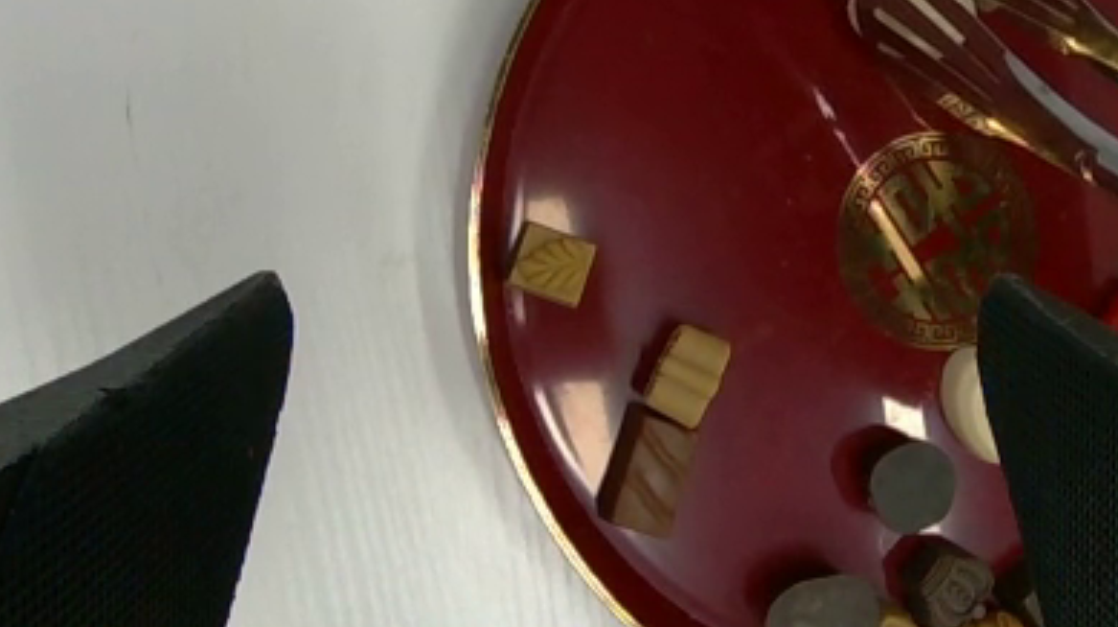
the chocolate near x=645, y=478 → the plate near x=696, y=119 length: 4 inches.
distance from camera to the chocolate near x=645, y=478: 13 inches.
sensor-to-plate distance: 14 inches.
